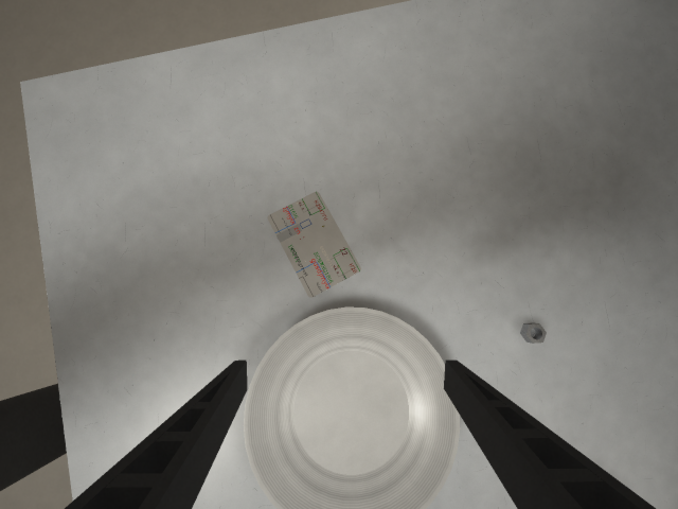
distance the spot at pixel x=190, y=214 and the nut at pixel x=538, y=333
(in centimeters)
Answer:
Straight line: 33.1 centimeters.
Give an estimate of the distance between the plate at pixel x=351, y=415 and the card at pixel x=314, y=244. (in centimeters)
Answer:
~14.8 centimeters
Does the nut at pixel x=538, y=333 fall at a range of less than 50 centimeters from the camera?
Answer:
Yes
If I'm looking through this camera, how far away is the plate at pixel x=351, y=415 (centimeters)?
Answer:
It's 24.0 centimeters away.
depth of the card at pixel x=314, y=244
(in centimeters)
Answer:
26.5 centimeters, roughly.
Which one is closer up, the spot at pixel x=409, y=94 or the spot at pixel x=188, y=397?
Answer:
The spot at pixel x=188, y=397 is in front.
